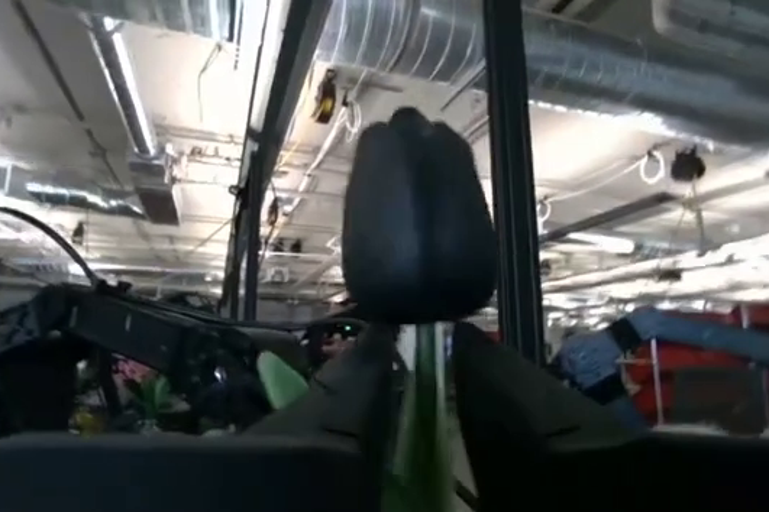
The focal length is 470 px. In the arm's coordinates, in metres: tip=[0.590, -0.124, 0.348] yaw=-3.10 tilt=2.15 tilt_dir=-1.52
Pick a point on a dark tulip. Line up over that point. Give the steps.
Dark tulip: pixel (409, 239)
Spot straight below the gripper: (428, 432)
Error right in the picture ≈ -0.006 m
Error up in the picture ≈ -0.015 m (as if seen from straight overhead; perspective puts the point's pixel above the landing spot)
Picture right, in the arm's axes = (cos(yaw), sin(yaw)) = (cos(-3.10), sin(-3.10)) = (-0.999, -0.042)
Picture up, in the arm's axes = (-sin(yaw), cos(yaw)) = (0.042, -0.999)
Move = error right × picture right + error up × picture up = -0.006 × (-0.999, -0.042) + (-0.015) × (0.042, -0.999) = (0.005, 0.015) m
Goal = tip + move = (0.590, -0.124) + (0.005, 0.015) = (0.595, -0.109) m
Length of the move = √(0.005² + 0.015²) = 0.016 m
Lined up to begin with (within 0.02 m)? 0.016 < 0.02, so yes
